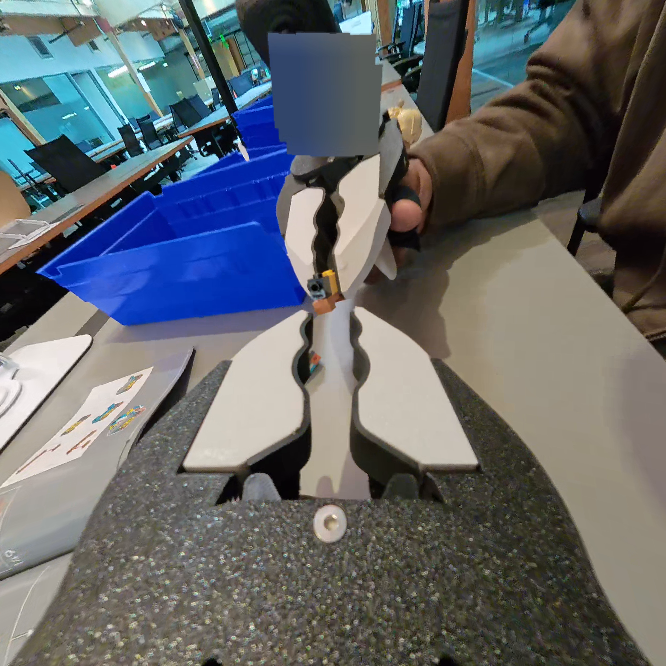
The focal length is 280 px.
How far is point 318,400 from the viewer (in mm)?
220

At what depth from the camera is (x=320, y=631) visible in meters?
0.04

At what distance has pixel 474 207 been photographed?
27.7cm

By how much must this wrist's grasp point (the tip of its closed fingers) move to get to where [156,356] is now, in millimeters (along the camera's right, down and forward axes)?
(-200, 36, 174)

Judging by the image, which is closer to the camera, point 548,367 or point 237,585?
point 237,585

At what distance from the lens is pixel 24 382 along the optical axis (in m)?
0.35

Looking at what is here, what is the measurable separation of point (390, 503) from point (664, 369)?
0.718 feet

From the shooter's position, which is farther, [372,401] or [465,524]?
[372,401]

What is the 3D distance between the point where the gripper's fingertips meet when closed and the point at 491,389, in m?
0.12

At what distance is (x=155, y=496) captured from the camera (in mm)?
57

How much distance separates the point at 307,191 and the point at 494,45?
20.338 ft

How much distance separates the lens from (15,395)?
328mm

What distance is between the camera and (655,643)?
10.6cm

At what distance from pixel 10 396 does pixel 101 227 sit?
9.04 inches

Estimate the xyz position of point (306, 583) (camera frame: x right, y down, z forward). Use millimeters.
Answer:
(-4, 38, 43)

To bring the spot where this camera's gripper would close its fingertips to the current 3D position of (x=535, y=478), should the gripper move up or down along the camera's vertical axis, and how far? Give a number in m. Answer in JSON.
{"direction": "down", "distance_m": 0.041}

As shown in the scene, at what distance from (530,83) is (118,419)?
0.50m

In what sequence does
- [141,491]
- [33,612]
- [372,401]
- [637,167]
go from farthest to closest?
1. [637,167]
2. [33,612]
3. [372,401]
4. [141,491]

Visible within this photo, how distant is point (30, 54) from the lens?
467.2cm

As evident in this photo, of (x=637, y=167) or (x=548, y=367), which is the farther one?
(x=637, y=167)

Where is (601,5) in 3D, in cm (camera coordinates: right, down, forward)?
(23.0, -28.1, 24.0)

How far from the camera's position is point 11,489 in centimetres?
20.1

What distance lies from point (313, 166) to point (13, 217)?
2.13 m

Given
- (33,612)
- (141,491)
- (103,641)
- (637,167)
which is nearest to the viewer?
(103,641)

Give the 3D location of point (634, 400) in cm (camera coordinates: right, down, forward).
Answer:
(17.3, 3.9, 16.0)

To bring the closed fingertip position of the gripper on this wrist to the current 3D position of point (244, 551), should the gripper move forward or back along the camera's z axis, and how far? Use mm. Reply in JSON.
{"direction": "back", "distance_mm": 98}

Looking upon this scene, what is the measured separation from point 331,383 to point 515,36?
6.34 m
